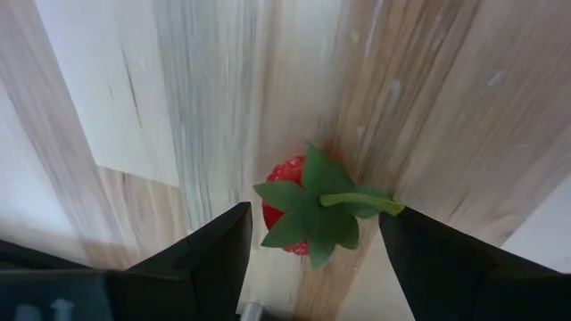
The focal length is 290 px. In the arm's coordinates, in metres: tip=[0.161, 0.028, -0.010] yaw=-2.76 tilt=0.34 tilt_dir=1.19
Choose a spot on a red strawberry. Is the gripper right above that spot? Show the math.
Red strawberry: at (288, 170)
Spot straight below the gripper: (315, 214)
Error right in the image ≈ -0.009 m
Error up in the image ≈ 0.023 m
Image right, in the arm's axes = (cos(yaw), sin(yaw)) = (cos(-2.76), sin(-2.76)) = (-0.928, -0.372)
Image up, in the arm's axes = (-sin(yaw), cos(yaw)) = (0.372, -0.928)
Move = error right × image right + error up × image up = -0.009 × (-0.928, -0.372) + 0.023 × (0.372, -0.928) = (0.017, -0.018) m
New position = tip + move = (0.161, 0.028) + (0.017, -0.018) = (0.178, 0.010) m
Distance to move = √(0.017² + (-0.018)²) = 0.025 m
Lined up (within 0.02 m)? 0.025 ≥ 0.02, so no
